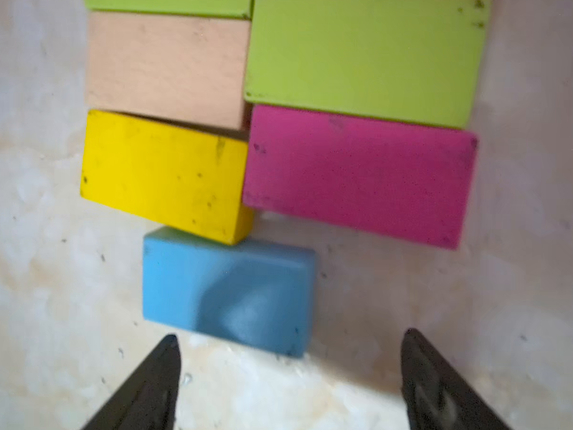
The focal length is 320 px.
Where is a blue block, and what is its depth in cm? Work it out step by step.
Location: (228, 289)
Edges: (219, 338), (233, 245)
Size in the image = √((233 - 219)² + (338 - 245)²) = 94 px
Actual size ≈ 2.9 cm
Distance from the camera = focal length · actual size / size in the image = 320 · 2.9 / 94 = 9.9 cm
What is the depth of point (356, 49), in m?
0.085
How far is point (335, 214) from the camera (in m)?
0.089
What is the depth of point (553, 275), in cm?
8.9
